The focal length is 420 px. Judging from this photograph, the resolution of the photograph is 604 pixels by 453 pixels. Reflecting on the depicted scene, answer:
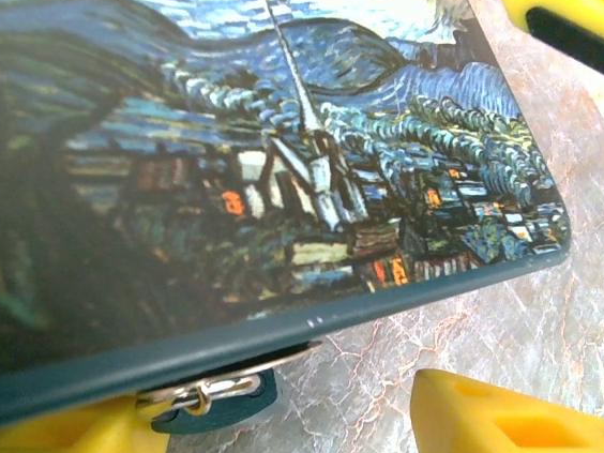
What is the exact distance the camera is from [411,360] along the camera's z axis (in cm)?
15.7

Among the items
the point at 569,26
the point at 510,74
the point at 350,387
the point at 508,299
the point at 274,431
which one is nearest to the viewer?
the point at 569,26

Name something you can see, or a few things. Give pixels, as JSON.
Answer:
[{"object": "key", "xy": [211, 394]}]

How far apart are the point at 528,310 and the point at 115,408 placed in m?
0.214

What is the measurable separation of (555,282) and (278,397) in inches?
8.13

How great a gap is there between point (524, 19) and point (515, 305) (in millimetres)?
166

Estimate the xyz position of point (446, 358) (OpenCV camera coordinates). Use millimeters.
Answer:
(58, 53, 169)

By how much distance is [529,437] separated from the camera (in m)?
0.073

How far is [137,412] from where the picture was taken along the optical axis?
7.1 cm

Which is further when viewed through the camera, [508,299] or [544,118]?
[544,118]

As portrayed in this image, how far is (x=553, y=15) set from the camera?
0.083 metres

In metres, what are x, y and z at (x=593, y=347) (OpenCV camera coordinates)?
(0.171, 0.071, 0.251)

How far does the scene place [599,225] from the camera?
1.111ft

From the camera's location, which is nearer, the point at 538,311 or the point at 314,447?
the point at 314,447

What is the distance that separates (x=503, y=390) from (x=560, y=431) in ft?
0.043

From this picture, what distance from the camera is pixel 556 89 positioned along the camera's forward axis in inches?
16.50

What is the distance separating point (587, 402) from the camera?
0.221 meters

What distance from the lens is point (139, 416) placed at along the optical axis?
2.85 inches
